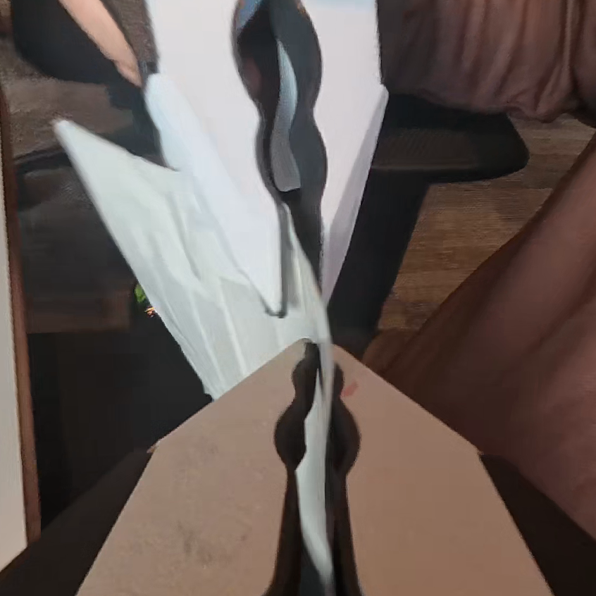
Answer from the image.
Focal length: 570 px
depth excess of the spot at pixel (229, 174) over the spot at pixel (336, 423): 4.6 cm.
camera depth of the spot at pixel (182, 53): 15.2 cm.
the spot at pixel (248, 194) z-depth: 15.2 cm.
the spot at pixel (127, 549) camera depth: 7.4 cm.
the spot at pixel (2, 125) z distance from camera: 32.0 cm.
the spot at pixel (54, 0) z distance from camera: 77.1 cm.
